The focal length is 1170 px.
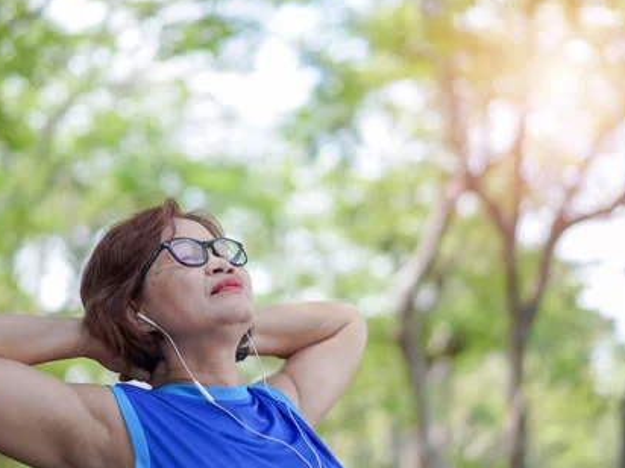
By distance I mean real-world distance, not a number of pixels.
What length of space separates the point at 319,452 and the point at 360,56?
14.1m

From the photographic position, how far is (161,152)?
19652mm

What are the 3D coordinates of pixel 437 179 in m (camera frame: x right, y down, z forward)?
(2.08, -0.91, 19.44)

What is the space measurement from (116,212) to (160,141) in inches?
99.1

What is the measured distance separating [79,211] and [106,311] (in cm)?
1929

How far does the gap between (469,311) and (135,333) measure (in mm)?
19964

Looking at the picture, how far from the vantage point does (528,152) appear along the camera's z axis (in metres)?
15.4

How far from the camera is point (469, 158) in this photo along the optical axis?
1429 cm

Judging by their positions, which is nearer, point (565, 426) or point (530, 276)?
point (530, 276)

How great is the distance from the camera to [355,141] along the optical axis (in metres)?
17.7

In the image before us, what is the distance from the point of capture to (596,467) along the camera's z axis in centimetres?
3278

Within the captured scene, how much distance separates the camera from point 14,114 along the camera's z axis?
48.7 ft

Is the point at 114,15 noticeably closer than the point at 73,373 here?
Yes

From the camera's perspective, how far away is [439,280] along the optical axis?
2124 cm

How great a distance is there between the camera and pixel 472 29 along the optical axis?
13.0 m

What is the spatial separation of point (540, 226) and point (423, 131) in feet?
8.81

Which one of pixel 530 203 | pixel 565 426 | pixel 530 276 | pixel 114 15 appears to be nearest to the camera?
pixel 114 15

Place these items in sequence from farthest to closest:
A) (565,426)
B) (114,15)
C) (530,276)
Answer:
(565,426)
(530,276)
(114,15)

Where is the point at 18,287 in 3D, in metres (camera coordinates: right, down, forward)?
(-4.54, 0.82, 17.99)

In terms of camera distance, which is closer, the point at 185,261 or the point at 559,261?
the point at 185,261

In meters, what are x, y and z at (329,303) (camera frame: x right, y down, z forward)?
(0.04, 0.18, 2.96)

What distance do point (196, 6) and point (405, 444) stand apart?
17.3 meters

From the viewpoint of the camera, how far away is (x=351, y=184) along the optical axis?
2222cm
